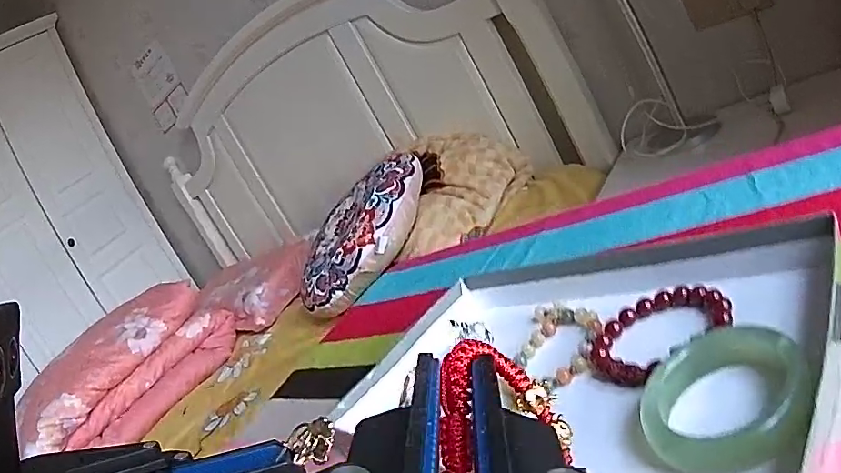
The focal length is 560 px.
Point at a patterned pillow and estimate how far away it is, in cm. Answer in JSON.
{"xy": [360, 237], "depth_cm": 100.4}
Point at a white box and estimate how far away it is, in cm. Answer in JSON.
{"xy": [779, 270], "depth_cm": 28.1}
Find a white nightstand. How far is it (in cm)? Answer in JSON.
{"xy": [830, 98], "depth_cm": 76.6}
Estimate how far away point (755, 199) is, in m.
0.374
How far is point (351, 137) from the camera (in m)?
1.464
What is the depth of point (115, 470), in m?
0.199
